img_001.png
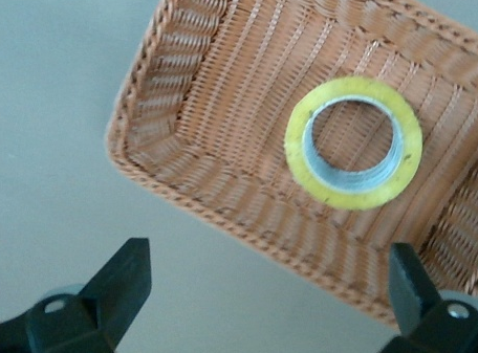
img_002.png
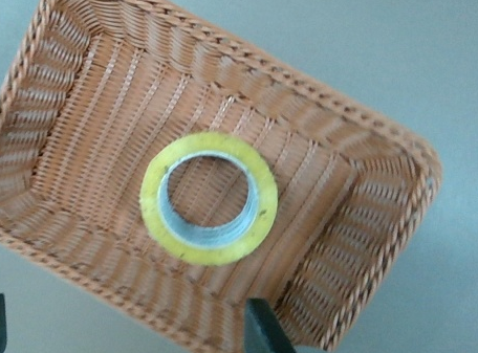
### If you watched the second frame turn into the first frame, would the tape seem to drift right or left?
Right.

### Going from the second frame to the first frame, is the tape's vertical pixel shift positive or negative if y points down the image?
Negative.

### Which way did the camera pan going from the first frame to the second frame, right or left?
Right.

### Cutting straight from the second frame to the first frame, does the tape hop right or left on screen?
Right.

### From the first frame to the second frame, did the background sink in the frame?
Yes.

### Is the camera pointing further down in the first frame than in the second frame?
Yes.

